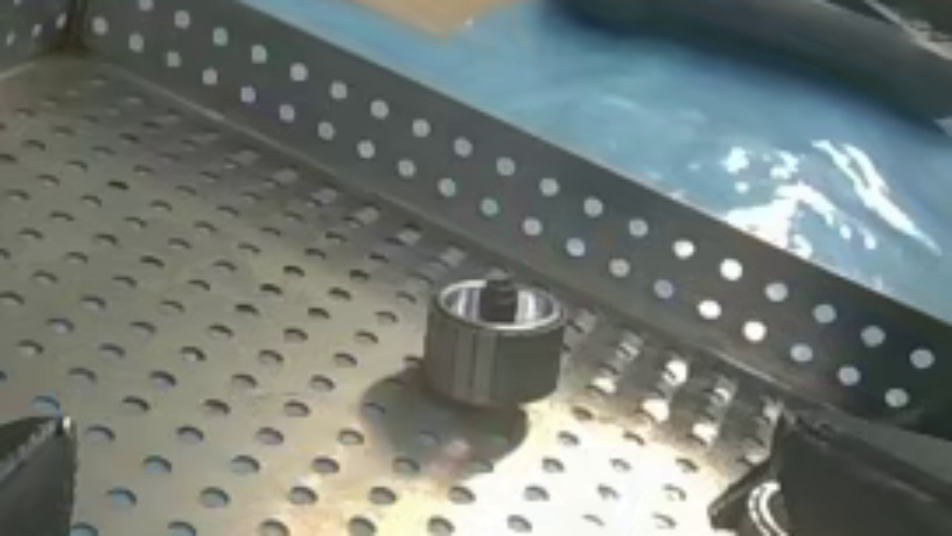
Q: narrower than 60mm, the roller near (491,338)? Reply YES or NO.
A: YES
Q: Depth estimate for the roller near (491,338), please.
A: 34.4cm or so.
